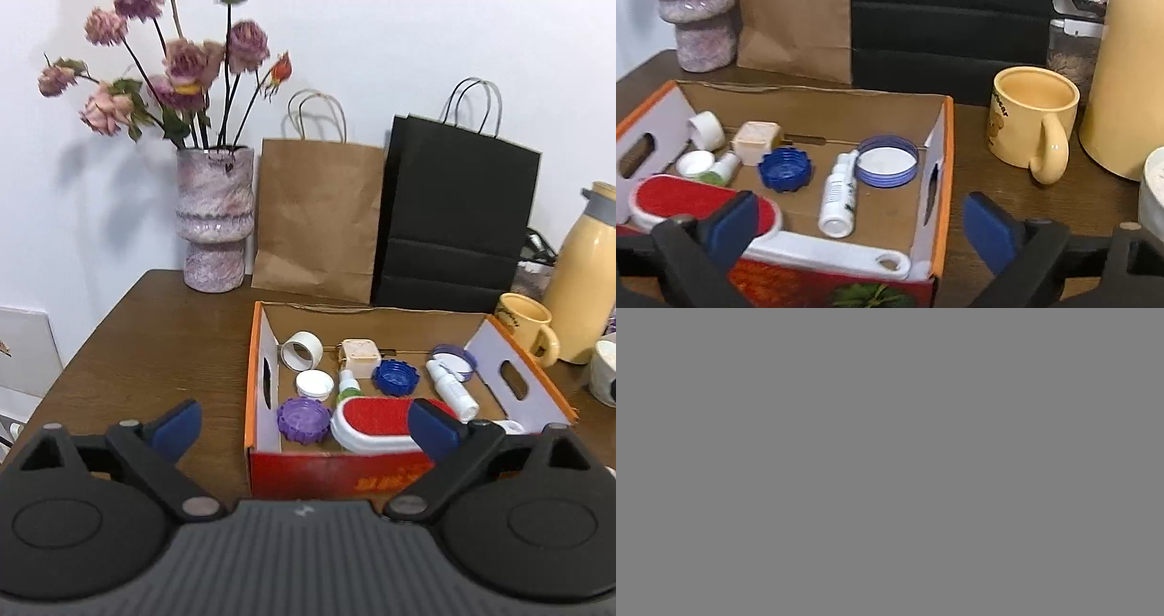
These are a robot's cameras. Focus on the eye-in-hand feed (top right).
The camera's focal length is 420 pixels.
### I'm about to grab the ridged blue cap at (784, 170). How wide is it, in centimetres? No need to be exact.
5

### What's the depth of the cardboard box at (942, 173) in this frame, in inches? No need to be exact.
13

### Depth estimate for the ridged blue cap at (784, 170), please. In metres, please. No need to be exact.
0.40

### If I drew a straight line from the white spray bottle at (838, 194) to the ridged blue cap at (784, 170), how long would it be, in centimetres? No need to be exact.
7

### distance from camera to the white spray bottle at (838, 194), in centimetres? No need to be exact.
36

